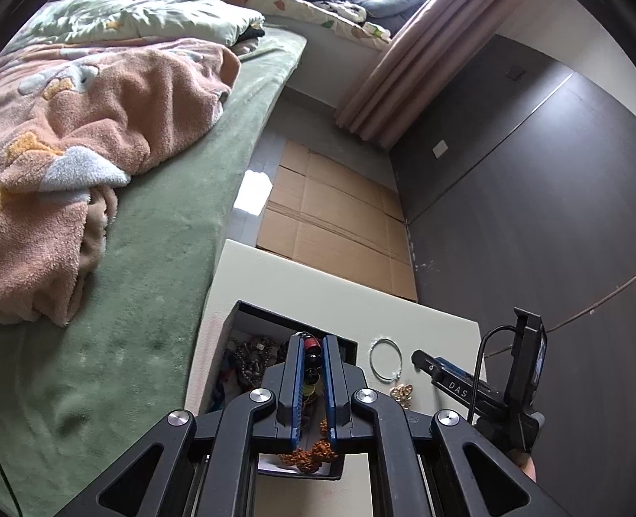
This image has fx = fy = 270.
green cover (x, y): (158, 233)
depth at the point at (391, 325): 12.6 in.
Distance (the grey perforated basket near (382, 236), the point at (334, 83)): Grey perforated basket not visible.
